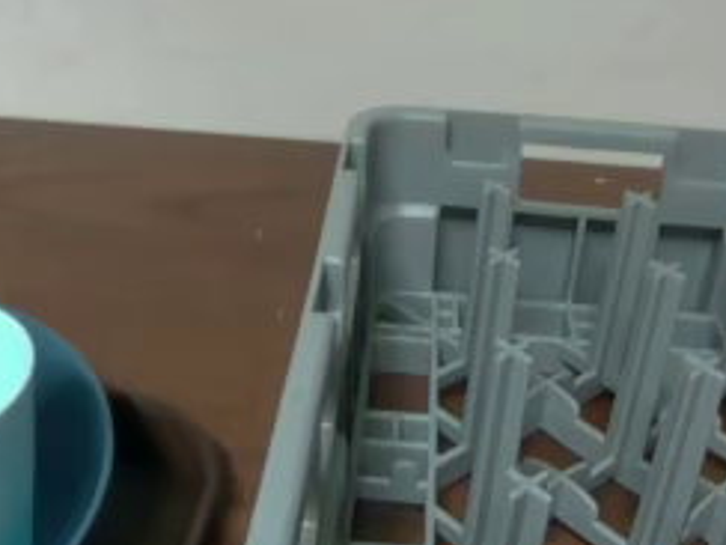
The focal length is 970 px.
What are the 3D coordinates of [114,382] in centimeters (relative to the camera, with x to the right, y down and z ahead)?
(-10.1, 4.5, 39.5)

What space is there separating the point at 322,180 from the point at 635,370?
27.4cm

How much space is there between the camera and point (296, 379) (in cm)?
23.8

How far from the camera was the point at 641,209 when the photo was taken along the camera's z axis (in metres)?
0.400

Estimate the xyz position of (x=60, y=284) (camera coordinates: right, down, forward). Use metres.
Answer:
(-0.142, 0.006, 0.457)

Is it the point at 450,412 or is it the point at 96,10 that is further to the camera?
the point at 96,10

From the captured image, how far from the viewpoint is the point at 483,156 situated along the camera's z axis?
0.403m

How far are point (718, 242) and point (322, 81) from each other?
282 mm

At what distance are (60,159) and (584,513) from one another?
1.287ft

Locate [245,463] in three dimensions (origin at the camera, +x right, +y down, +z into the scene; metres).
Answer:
(-0.043, 0.071, 0.357)

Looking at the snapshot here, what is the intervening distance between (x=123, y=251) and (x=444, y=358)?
0.183m

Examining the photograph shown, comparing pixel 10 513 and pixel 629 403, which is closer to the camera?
pixel 10 513

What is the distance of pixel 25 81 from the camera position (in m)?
0.618

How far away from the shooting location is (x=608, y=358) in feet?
1.310

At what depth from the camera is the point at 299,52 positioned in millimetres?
594

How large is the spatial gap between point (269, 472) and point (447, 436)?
15.8 centimetres

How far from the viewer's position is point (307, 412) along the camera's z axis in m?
0.227

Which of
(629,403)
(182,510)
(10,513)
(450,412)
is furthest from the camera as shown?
(450,412)

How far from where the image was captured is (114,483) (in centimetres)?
33.4

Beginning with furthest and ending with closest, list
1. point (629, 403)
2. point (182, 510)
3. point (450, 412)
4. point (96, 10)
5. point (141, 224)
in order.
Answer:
point (96, 10), point (141, 224), point (450, 412), point (629, 403), point (182, 510)

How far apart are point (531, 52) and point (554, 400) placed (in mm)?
278

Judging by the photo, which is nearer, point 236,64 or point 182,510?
point 182,510

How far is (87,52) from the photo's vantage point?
605 millimetres
